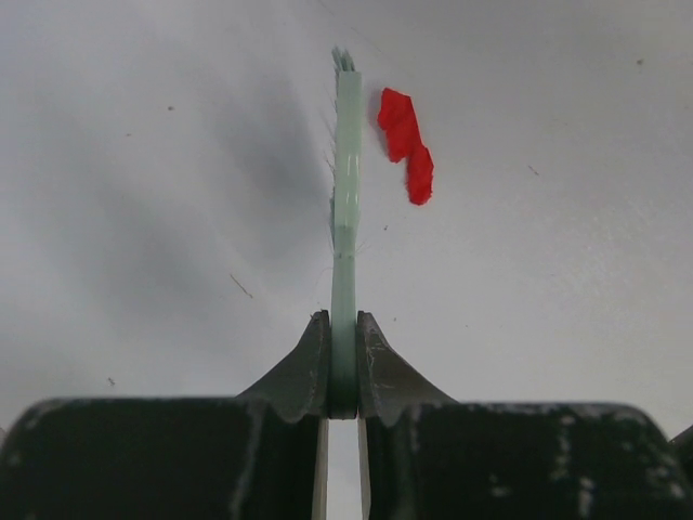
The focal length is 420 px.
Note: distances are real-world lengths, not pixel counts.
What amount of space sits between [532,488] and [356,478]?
1.170ft

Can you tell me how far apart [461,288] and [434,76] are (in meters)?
0.159

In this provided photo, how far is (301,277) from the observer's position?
329 millimetres

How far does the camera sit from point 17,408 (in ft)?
1.160

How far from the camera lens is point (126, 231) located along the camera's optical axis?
330mm

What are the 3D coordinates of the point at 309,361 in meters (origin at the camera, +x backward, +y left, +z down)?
(-0.100, 0.010, 0.023)

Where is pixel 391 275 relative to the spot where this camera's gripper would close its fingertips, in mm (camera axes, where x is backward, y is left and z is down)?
(-176, -32, -10)

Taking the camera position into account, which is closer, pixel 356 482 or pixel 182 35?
pixel 182 35

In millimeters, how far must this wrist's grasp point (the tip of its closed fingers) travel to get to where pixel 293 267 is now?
185

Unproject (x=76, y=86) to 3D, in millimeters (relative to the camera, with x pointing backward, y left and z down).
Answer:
(-318, 212, -138)

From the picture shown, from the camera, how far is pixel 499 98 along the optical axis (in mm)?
306

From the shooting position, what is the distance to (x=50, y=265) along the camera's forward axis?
33.6 cm

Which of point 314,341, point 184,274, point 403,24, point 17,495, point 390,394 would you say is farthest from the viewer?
point 184,274

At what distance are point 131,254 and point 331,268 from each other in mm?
161

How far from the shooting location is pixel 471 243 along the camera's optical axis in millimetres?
320

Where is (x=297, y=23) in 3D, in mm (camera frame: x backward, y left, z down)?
(-306, 41, -178)

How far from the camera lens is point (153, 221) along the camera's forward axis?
1.077 ft

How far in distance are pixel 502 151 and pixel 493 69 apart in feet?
0.193

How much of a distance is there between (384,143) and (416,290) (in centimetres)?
11.4

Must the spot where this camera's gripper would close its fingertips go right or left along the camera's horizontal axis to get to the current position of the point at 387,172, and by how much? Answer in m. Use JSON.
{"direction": "right", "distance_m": 0.028}

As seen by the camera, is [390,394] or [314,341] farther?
[314,341]

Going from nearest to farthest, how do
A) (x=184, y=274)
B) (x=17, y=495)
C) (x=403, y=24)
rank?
(x=17, y=495) → (x=403, y=24) → (x=184, y=274)

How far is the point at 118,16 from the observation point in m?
0.310

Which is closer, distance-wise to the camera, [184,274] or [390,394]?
[390,394]

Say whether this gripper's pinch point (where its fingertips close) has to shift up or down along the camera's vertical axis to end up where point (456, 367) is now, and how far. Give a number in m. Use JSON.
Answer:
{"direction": "down", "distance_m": 0.063}

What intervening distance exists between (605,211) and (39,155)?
0.439 meters

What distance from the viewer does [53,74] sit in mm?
317
